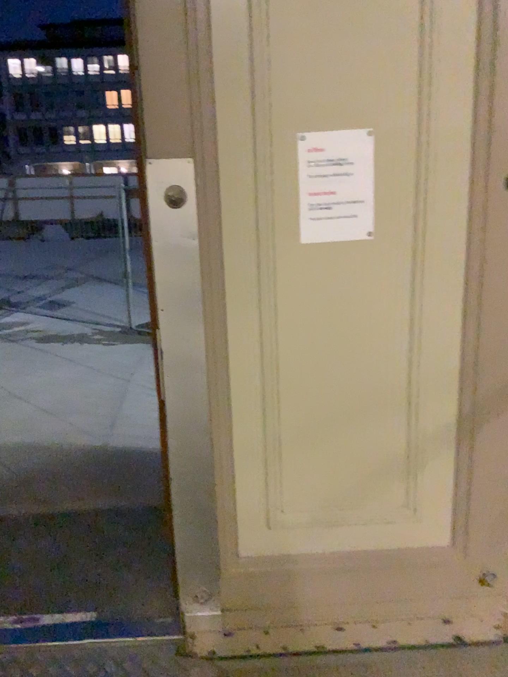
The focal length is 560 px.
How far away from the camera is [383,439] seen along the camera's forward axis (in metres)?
1.75

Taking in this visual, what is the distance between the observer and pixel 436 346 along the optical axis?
5.50 feet

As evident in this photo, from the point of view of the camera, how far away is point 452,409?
1.72 metres

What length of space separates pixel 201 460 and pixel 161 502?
115 cm

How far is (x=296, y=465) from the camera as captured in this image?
1763mm

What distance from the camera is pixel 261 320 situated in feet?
5.40

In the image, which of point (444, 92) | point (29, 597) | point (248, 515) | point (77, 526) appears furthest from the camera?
point (77, 526)

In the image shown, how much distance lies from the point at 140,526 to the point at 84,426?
61.0 inches

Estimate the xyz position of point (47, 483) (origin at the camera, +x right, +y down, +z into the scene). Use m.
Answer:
(-1.12, 0.84, 3.08)

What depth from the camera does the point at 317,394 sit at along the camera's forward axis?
171cm

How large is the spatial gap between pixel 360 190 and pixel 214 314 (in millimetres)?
540

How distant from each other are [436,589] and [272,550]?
0.56m

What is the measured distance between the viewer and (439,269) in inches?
63.9

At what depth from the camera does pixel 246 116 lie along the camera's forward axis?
1509 millimetres

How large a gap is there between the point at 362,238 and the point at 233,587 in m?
1.19

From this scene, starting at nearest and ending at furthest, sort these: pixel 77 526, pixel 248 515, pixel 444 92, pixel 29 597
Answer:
pixel 444 92 → pixel 248 515 → pixel 29 597 → pixel 77 526

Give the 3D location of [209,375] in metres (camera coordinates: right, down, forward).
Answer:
(-0.13, 0.13, 1.67)

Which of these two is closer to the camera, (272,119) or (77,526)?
(272,119)

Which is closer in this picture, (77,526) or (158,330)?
(158,330)

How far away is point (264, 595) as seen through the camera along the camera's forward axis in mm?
1854

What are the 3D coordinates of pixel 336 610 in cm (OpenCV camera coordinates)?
(28, 93, 187)

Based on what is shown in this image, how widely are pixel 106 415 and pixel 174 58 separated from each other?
3.14 m

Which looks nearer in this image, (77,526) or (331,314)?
(331,314)
